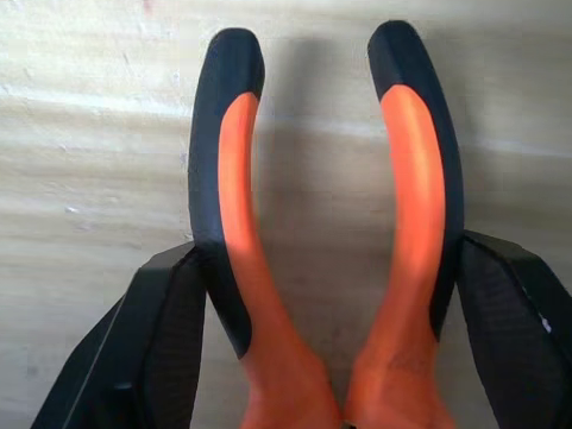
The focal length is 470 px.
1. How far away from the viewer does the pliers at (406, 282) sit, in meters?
0.092 meters
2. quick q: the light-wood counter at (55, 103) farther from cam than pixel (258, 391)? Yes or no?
yes
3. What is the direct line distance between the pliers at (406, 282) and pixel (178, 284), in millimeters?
44 millimeters
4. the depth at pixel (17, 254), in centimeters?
12.1 centimeters
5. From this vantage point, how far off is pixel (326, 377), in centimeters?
9.2 centimeters
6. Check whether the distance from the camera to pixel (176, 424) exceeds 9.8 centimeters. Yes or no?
no
